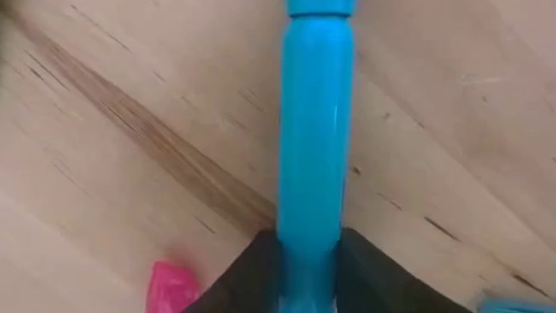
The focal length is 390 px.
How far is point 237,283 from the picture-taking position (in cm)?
7.1

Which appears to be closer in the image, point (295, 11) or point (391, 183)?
point (295, 11)

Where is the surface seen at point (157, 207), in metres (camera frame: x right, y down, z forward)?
(-0.035, 0.015, 0.112)

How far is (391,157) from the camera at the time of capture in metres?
0.107

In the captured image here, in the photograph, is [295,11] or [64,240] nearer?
[295,11]

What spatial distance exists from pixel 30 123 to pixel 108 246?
4.1 centimetres

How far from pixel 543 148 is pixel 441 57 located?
3.8 centimetres

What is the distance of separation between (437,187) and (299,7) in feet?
0.199

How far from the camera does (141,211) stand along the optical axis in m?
0.112

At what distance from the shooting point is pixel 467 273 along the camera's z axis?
0.374 ft

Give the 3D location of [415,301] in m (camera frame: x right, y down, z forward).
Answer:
(0.024, 0.025, 0.065)

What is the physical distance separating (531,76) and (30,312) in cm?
16.3

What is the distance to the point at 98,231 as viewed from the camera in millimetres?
114

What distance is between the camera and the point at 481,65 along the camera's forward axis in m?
0.101

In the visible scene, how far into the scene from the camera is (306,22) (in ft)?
0.287

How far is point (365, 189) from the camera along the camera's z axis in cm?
10.9

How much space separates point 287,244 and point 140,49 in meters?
0.063

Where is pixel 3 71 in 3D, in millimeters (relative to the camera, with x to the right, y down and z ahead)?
(-74, -23, 104)

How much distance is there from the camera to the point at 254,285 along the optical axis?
7.0cm

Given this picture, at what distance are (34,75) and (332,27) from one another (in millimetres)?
80

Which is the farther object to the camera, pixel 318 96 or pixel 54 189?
pixel 54 189
